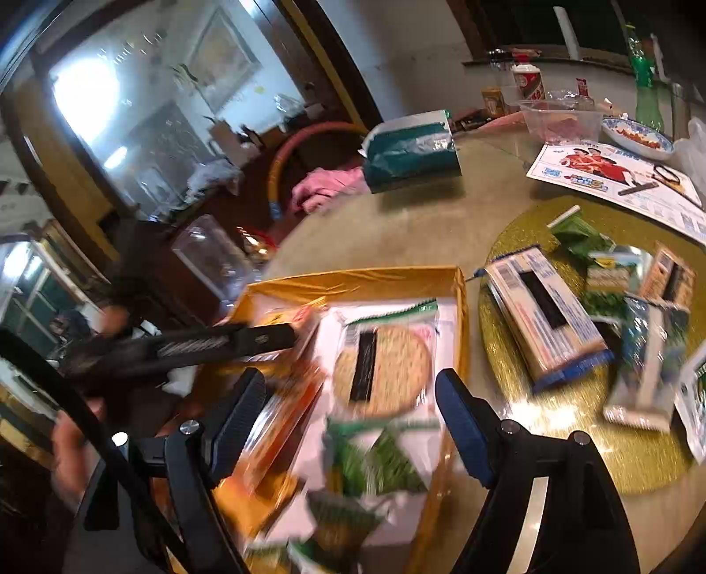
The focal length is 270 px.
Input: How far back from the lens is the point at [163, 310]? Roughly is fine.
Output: around 1.04 meters
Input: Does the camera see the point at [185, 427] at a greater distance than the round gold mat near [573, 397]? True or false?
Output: false
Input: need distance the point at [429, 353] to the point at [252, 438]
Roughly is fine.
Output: around 0.13 meters
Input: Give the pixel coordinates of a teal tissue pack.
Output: [410, 154]
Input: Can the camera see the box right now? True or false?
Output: true
